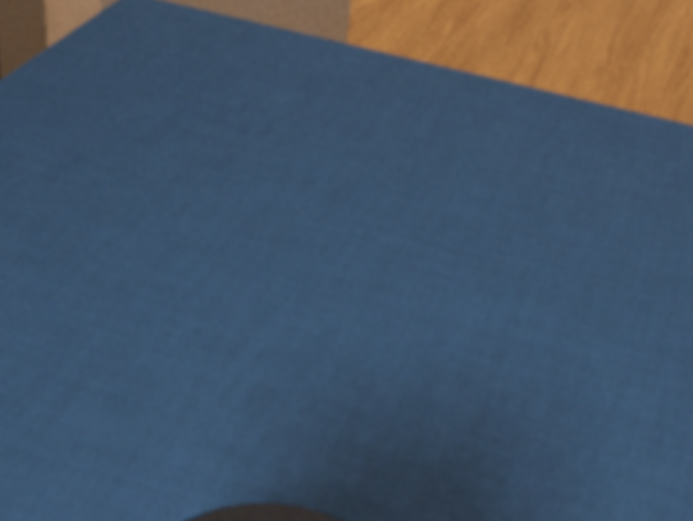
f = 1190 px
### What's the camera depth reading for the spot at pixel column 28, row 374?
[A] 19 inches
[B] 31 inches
A

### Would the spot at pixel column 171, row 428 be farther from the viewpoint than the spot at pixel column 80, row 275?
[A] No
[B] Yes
A

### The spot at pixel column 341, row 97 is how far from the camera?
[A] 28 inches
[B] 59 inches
A

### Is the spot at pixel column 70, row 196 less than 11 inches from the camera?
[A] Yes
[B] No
B

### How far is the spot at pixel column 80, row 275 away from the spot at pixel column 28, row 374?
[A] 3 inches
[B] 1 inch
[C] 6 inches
A

